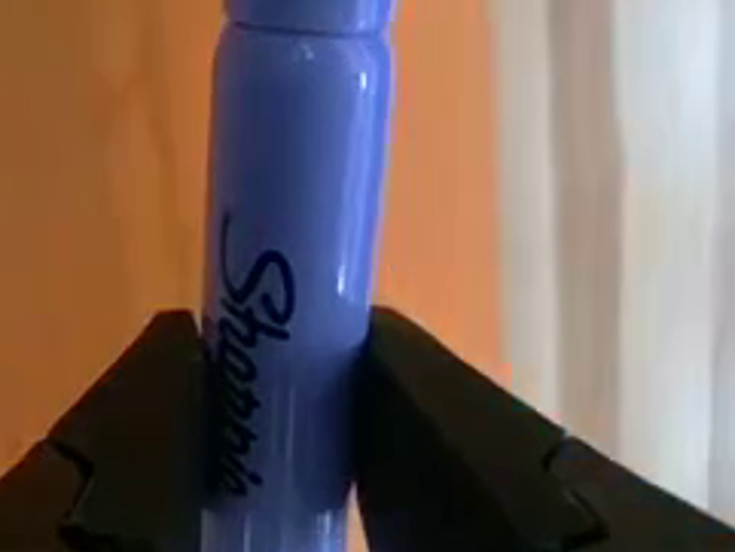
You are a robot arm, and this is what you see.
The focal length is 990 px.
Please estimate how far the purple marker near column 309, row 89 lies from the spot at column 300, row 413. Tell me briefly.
Roughly 0.029 m in a straight line.
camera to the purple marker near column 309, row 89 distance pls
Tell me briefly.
Looks like 0.086 m.
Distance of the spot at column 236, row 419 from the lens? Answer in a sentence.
The spot at column 236, row 419 sits about 0.092 m away.
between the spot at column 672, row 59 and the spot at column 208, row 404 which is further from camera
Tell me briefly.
the spot at column 672, row 59
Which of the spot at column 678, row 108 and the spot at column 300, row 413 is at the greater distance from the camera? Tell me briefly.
The spot at column 678, row 108.
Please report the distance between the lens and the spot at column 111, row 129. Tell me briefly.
About 0.191 m.
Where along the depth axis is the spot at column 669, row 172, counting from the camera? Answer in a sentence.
I'd estimate 0.253 m.
